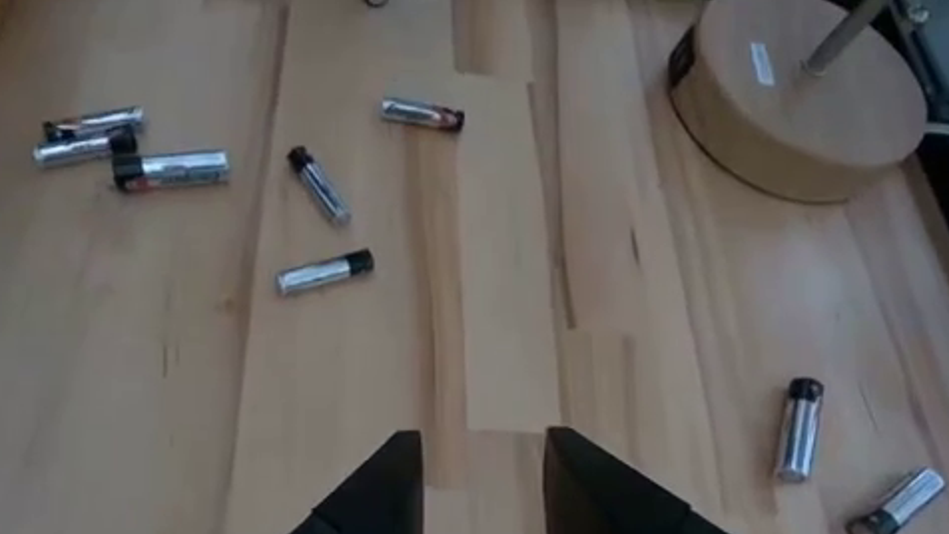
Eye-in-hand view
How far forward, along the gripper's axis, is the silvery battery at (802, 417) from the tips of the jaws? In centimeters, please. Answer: 16.3
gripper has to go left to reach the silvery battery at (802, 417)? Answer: No
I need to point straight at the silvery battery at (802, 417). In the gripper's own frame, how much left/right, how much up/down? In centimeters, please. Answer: right by 16.6, down by 7.7
